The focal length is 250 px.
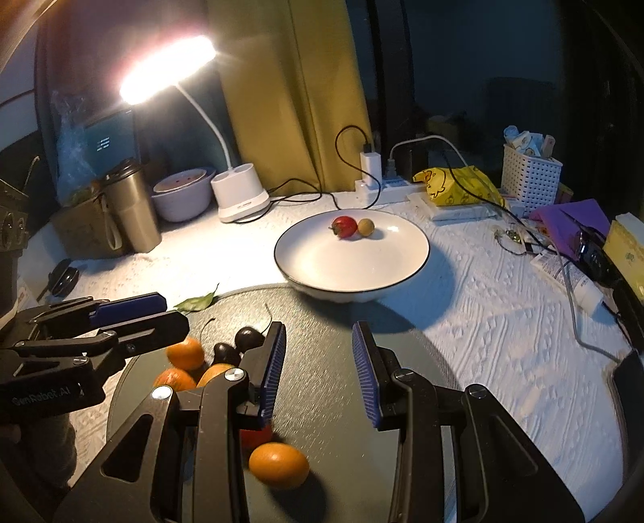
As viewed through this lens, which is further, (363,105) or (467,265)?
(363,105)

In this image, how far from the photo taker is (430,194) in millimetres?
361

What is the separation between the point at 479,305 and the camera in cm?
21.5

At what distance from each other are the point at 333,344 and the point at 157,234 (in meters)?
0.39

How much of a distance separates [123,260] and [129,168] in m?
0.17

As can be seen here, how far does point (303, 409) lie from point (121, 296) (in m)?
0.32

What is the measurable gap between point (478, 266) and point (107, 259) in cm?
64.5

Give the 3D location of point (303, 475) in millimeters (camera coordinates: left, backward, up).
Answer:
(9, -104, -123)

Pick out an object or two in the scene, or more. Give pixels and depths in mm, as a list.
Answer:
- orange kumquat [279, 465]: 104 mm
- small yellow fruit [365, 227]: 321 mm
- red tomato [344, 226]: 323 mm
- white bowl [306, 266]: 295 mm

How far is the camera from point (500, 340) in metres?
0.18

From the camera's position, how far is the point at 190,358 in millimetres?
180

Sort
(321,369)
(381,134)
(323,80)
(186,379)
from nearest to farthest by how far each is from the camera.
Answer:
(186,379)
(321,369)
(323,80)
(381,134)

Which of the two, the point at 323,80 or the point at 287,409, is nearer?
the point at 287,409

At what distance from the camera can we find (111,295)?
28.8 centimetres

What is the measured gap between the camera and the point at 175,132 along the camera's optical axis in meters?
0.45

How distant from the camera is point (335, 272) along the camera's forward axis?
11.02 inches

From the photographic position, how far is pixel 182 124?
0.44 m

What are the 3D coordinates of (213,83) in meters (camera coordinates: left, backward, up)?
(0.200, -0.349, 0.340)
